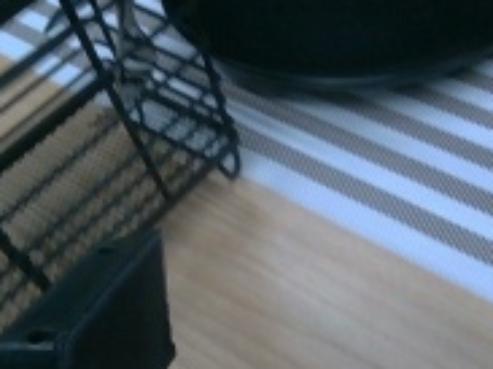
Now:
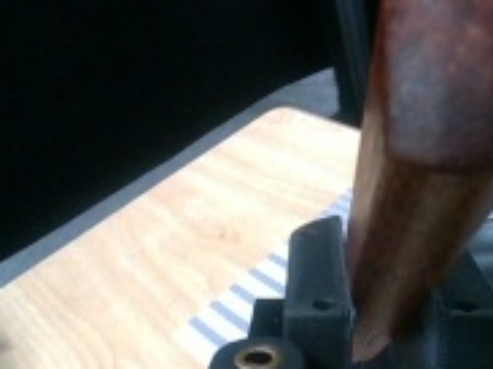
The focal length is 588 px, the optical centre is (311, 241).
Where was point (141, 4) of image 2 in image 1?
out of view
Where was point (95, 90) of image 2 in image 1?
out of view
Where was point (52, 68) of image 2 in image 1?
out of view
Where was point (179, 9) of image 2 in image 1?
out of view
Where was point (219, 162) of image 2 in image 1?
out of view
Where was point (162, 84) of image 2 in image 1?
out of view
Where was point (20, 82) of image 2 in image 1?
out of view
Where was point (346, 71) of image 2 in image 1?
out of view
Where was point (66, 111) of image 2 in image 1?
out of view
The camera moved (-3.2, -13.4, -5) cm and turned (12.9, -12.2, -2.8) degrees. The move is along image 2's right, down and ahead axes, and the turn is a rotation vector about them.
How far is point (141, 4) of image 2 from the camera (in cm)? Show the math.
Same point in image 1: out of view, so can't triangulate
Estimated depth: about 121.6 cm
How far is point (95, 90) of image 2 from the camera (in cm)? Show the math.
Same point in image 1: out of view, so can't triangulate
Estimated depth: about 119.8 cm
